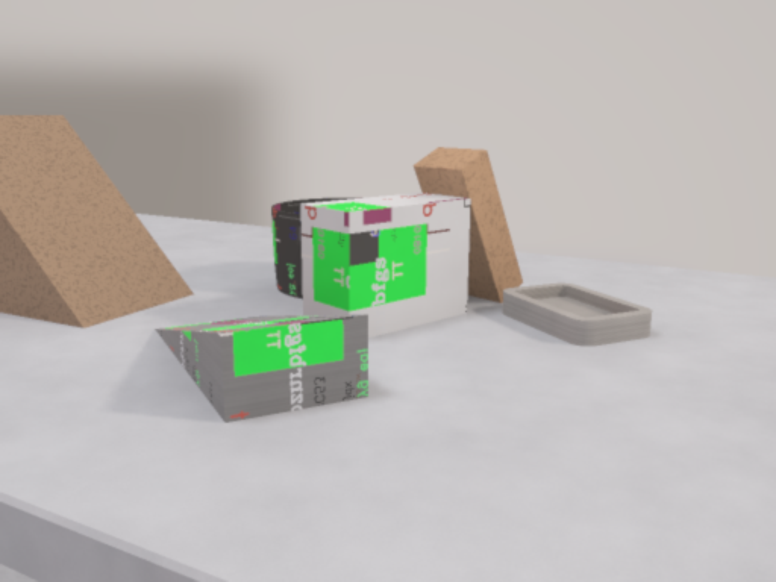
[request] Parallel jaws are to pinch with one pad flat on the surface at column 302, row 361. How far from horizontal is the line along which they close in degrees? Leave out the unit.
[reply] 0
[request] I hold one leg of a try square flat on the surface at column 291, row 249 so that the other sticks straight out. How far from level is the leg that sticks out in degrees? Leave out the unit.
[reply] 2
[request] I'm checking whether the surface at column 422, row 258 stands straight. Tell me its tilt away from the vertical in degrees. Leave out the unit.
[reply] 0
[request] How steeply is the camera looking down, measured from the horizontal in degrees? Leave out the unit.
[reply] 14
